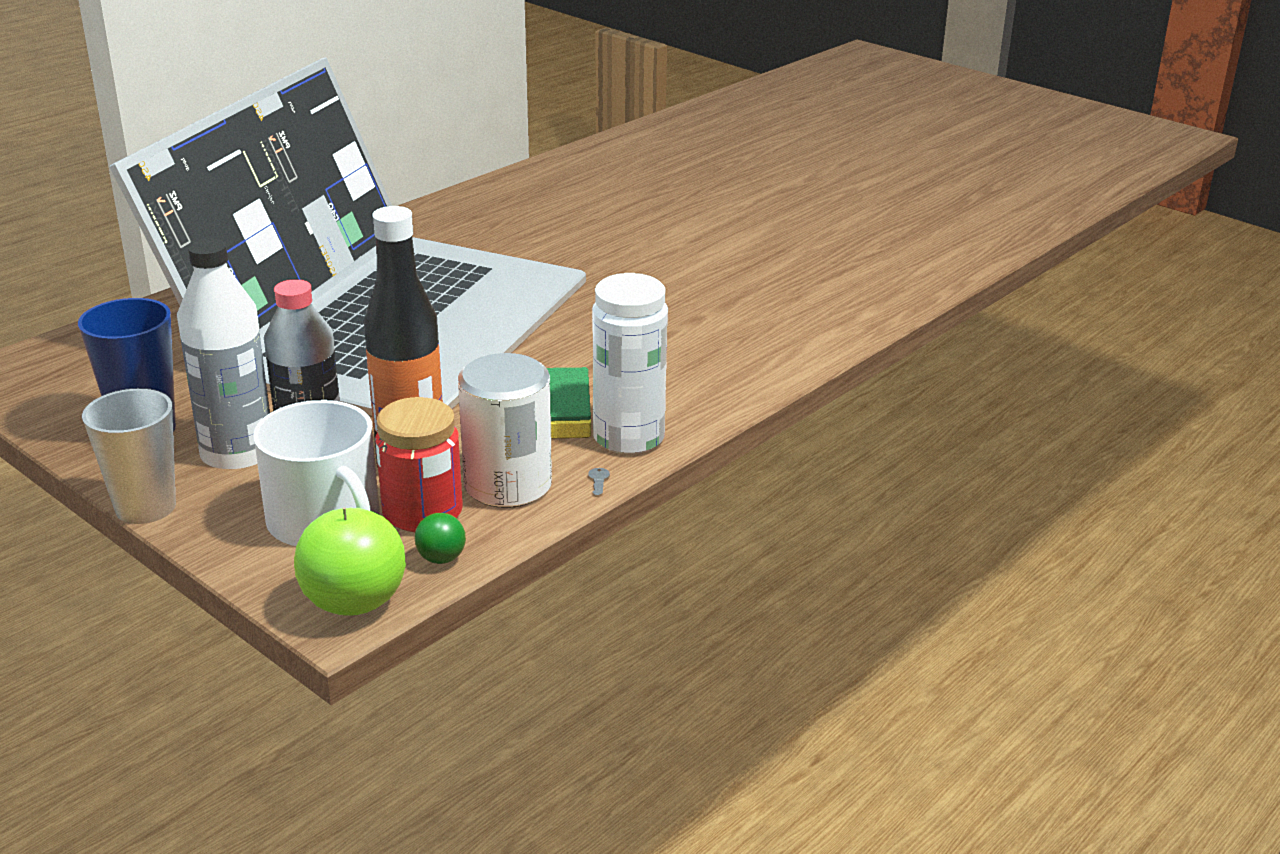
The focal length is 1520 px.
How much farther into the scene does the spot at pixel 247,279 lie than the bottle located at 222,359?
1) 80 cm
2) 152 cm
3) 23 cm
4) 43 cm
3
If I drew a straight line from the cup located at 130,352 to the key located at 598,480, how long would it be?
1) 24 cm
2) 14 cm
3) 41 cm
3
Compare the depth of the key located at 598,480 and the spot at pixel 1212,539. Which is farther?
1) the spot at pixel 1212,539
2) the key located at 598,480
1
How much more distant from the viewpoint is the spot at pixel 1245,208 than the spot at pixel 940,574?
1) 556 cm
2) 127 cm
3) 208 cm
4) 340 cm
2
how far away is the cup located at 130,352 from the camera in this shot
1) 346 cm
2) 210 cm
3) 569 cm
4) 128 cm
4
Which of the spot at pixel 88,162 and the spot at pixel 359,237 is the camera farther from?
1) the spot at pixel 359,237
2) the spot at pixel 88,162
2
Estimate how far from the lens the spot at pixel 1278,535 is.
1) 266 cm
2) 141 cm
1
